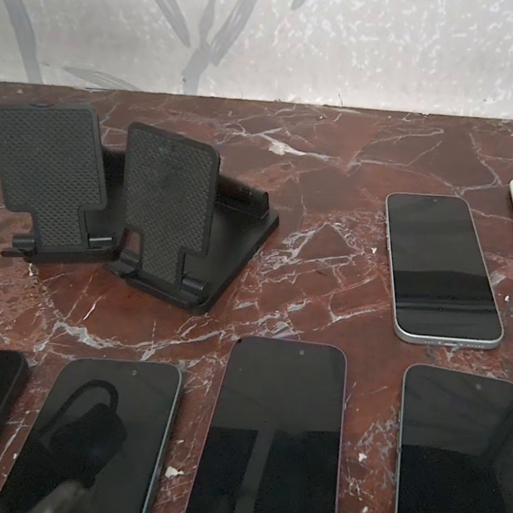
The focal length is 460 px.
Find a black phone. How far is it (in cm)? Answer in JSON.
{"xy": [443, 298], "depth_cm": 31.8}
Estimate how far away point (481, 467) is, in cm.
23.3
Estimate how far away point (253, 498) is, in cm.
22.2
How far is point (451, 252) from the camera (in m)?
0.350
